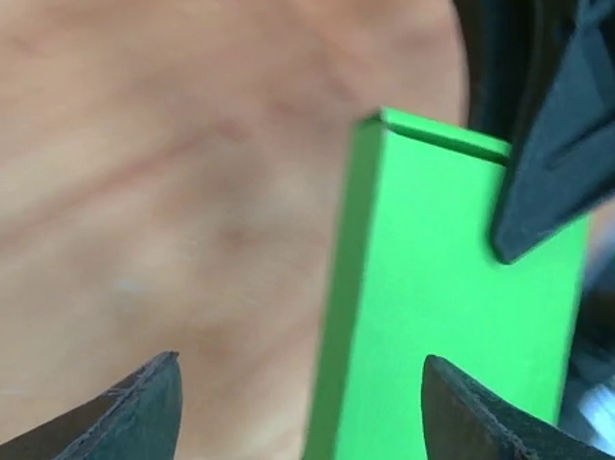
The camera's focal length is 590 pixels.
Q: Lateral shift needed to align the end effector with the green box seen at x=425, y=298?
A: 4.4 cm right
Q: In the approach direction, what's the distance between the fingertips and the green box?
A: 5.2 cm
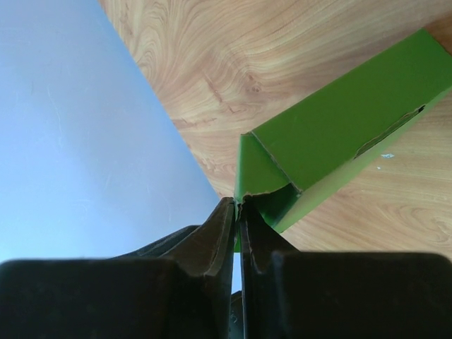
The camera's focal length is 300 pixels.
Q: Lateral shift needed to align the end effector with the green box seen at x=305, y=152?
A: 2.7 cm right
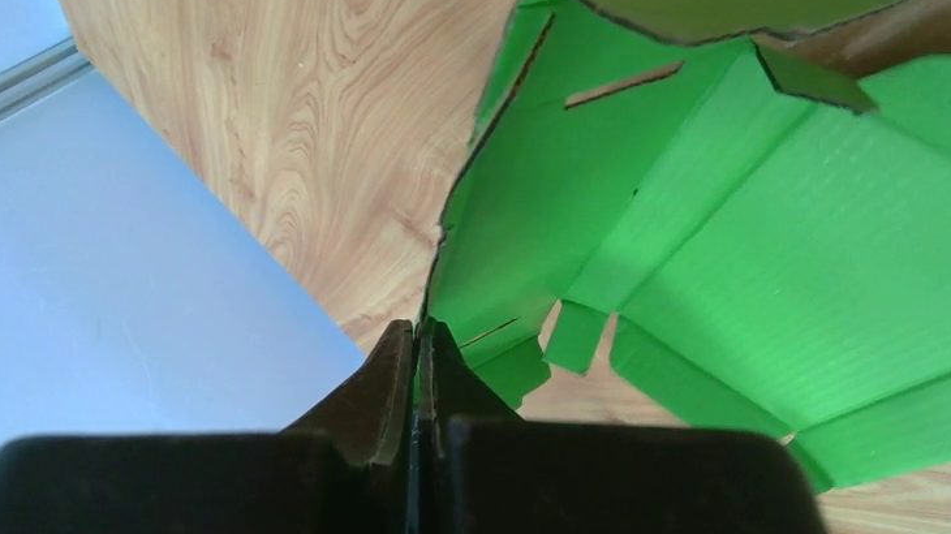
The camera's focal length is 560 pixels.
Q: Lateral shift needed to align the end effector with the paper box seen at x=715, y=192?
A: 9.7 cm right
